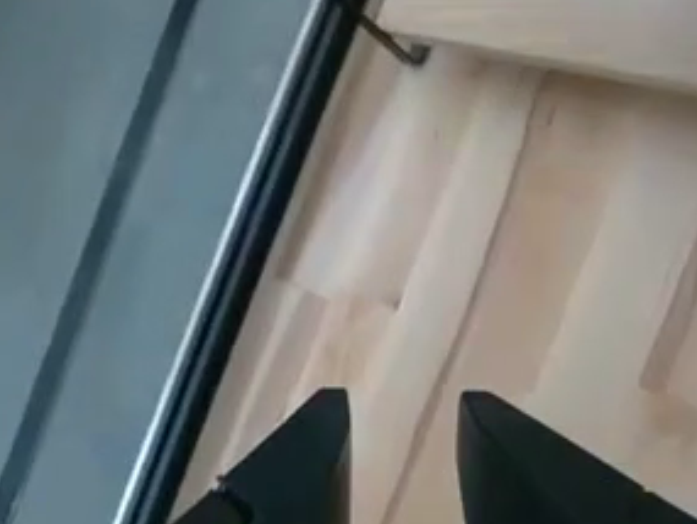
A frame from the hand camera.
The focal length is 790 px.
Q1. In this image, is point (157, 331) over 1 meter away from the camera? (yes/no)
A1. yes

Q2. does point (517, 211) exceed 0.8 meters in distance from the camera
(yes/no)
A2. no

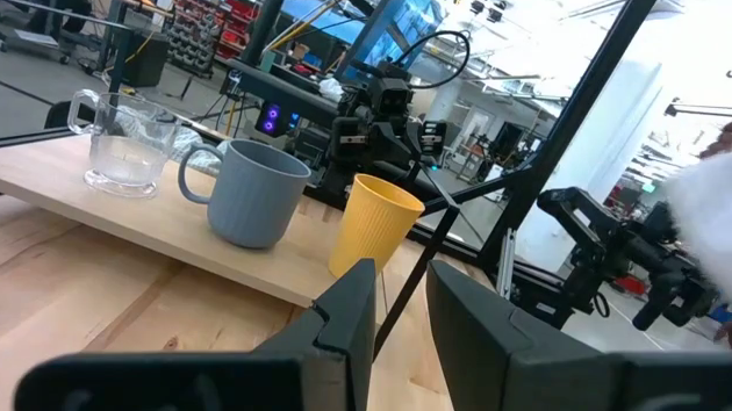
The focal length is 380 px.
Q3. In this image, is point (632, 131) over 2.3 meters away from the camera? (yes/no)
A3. yes

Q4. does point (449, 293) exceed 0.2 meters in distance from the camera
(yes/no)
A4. no

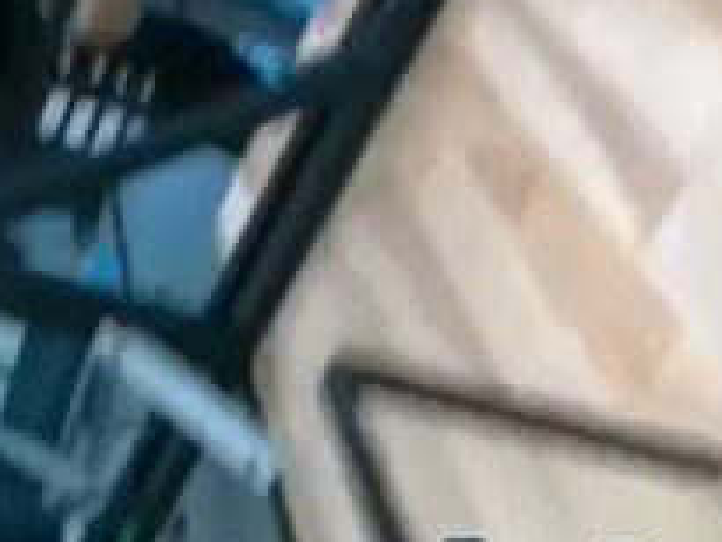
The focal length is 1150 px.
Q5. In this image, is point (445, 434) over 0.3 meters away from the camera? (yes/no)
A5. yes

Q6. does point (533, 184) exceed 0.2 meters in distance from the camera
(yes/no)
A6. yes

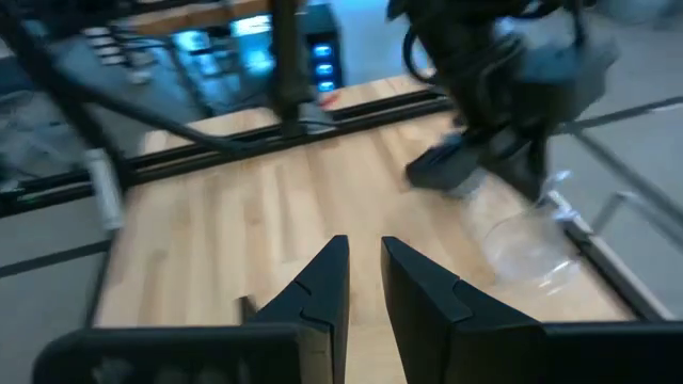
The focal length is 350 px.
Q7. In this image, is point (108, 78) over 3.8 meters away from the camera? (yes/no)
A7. no

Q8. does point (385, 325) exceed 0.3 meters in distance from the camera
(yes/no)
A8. yes

